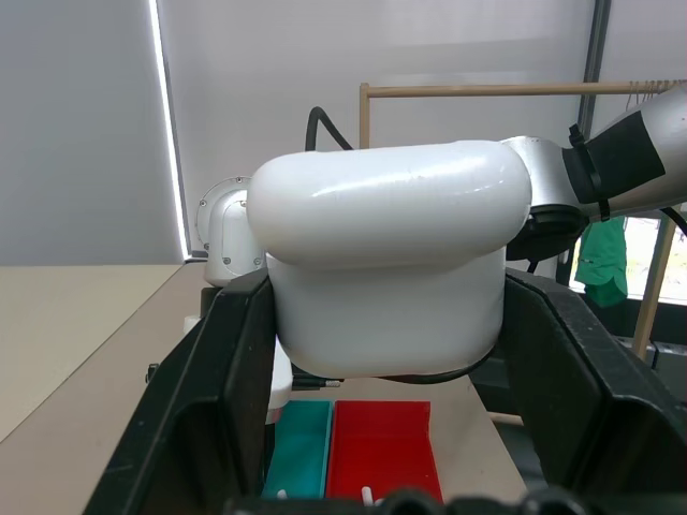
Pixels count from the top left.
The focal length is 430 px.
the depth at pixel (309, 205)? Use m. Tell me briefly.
Pixel (309, 205) lies at roughly 0.074 m from the camera.
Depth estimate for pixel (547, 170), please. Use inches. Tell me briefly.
Measured from the camera, pixel (547, 170) is 10.7 in away.
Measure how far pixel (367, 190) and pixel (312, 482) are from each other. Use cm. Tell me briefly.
As the crow flies, pixel (367, 190) to pixel (312, 482) is 26.1 cm.
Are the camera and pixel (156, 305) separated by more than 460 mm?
Yes
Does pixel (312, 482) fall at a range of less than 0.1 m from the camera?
No
